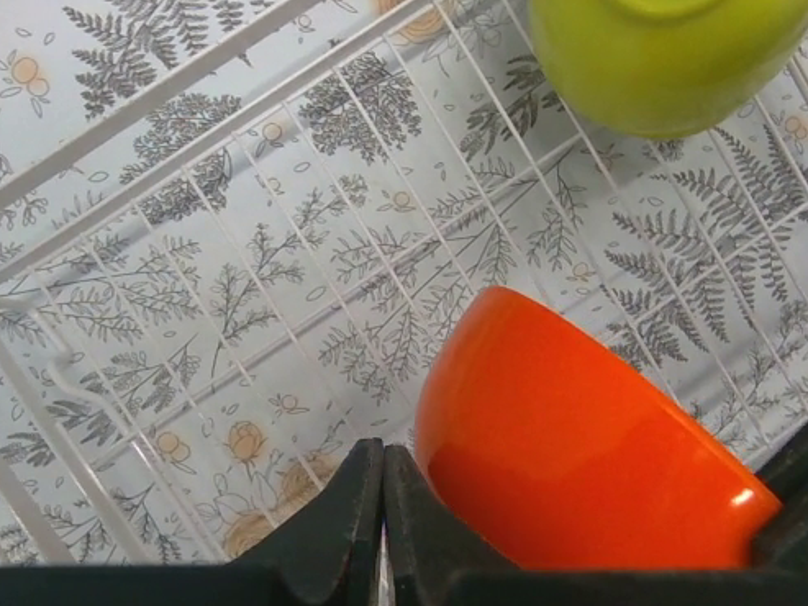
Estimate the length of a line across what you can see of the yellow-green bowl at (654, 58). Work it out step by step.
Physical span ≈ 9.1 cm
Edges: (540, 58), (785, 58)
Span in the image = 785 - 540 = 245 px
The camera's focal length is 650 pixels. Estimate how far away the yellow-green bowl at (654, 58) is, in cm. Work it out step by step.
Distance = focal length × physical span / span in the image = 650 × 9.1 / 245 = 24.1 cm
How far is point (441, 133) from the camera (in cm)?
32.5
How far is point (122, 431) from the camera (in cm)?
32.0
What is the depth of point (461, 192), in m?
0.327
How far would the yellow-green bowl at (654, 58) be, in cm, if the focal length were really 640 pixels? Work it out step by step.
Distance = focal length × physical span / span in the image = 640 × 9.1 / 245 = 23.8 cm
